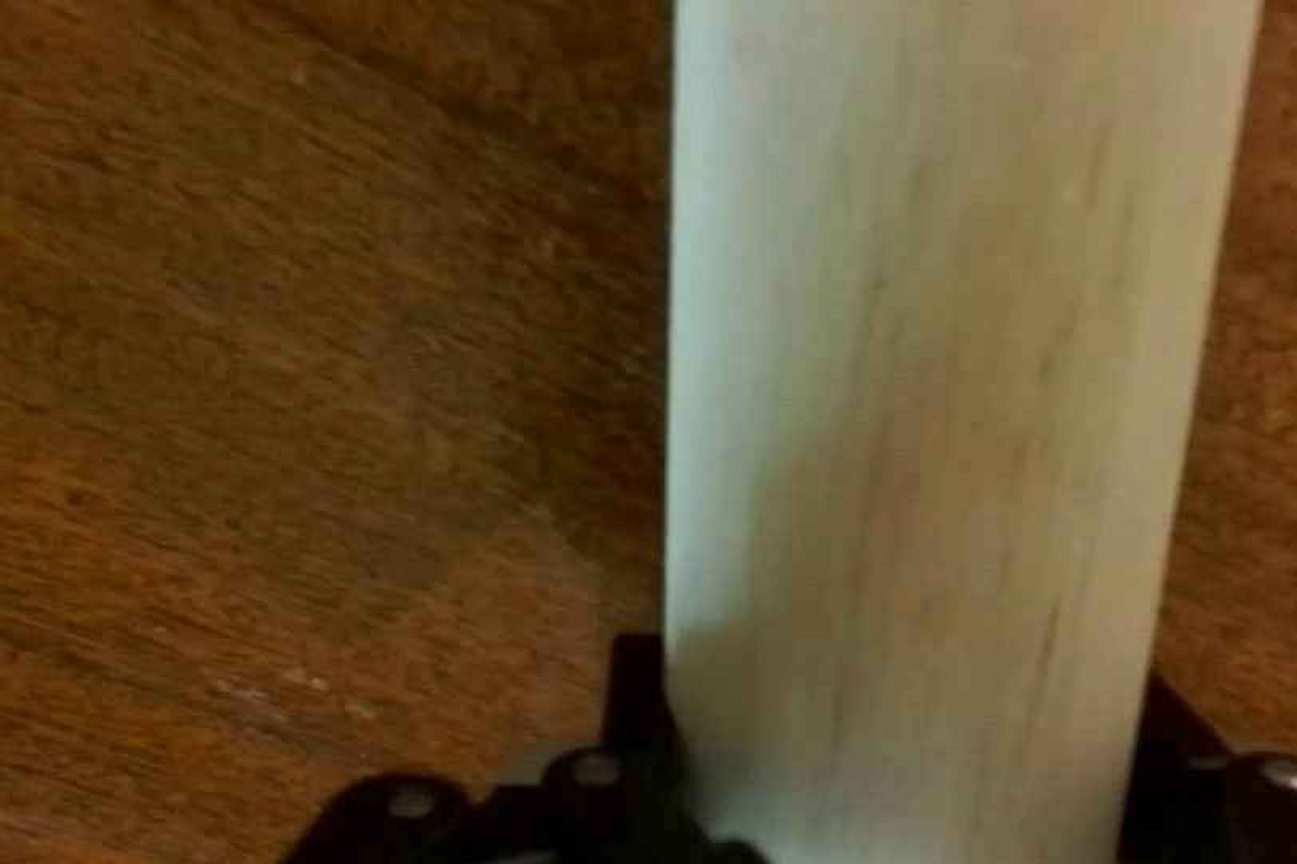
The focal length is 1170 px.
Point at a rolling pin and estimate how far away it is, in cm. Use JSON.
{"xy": [954, 157], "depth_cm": 10.9}
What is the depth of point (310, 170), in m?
0.19
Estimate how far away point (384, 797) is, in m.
0.11
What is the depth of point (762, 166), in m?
0.12
